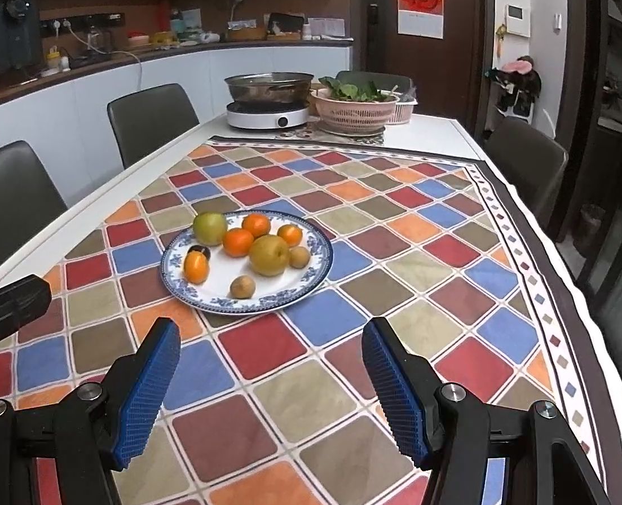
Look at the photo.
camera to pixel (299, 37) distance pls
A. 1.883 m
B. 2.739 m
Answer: A.
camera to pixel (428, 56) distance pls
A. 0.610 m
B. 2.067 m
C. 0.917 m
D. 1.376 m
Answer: B.
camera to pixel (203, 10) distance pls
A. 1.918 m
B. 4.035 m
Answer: A.
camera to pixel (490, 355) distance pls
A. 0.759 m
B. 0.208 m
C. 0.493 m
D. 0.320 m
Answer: D.
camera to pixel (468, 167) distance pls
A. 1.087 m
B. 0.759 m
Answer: B.
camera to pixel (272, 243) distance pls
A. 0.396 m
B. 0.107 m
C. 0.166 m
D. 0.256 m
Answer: A.
